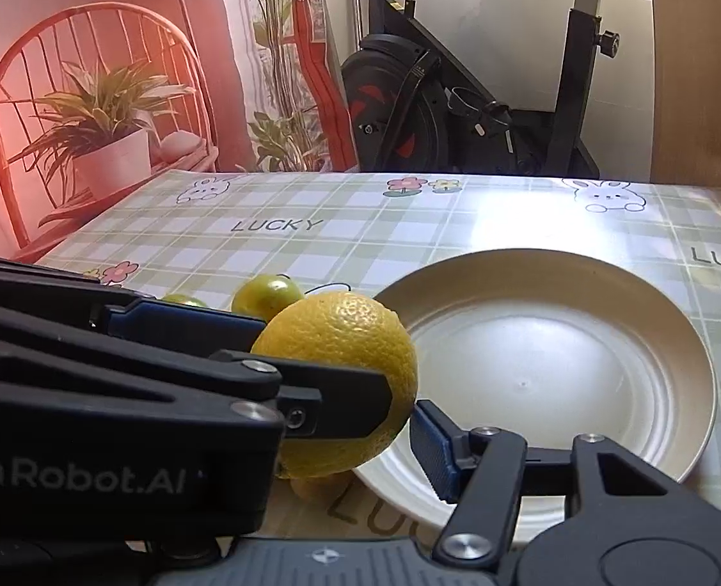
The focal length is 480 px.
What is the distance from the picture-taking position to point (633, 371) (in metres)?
0.216

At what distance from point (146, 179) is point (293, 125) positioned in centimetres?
45.4

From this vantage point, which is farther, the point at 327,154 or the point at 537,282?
the point at 327,154

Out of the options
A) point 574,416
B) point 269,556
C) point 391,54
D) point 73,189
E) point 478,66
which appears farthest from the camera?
point 478,66

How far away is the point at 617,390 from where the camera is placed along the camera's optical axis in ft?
0.690

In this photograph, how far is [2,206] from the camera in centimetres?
57.2

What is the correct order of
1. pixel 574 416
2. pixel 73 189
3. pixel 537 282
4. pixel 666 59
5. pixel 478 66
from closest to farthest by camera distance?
pixel 574 416, pixel 537 282, pixel 666 59, pixel 73 189, pixel 478 66

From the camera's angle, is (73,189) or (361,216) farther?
(73,189)

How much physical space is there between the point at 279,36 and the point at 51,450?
3.655 feet

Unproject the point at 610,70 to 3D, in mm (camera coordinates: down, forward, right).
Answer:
(-572, 1021, 657)

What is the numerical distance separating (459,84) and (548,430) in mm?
1027

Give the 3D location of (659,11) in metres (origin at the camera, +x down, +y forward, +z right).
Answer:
(-0.317, 0.394, 0.347)

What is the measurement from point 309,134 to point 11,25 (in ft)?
2.475

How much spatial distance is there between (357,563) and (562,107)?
101.2 centimetres

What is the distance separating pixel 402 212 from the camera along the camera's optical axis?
0.418 meters

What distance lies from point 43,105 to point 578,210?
0.732 meters

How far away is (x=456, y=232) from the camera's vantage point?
14.66 inches

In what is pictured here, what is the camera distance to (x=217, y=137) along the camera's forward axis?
0.845 m

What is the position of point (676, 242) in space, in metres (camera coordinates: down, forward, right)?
(-0.038, 0.309, 0.245)

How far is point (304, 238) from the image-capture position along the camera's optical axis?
40.5 centimetres

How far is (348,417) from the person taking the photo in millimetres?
106

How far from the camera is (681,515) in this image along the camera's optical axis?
0.183 ft

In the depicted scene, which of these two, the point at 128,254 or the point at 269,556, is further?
the point at 128,254
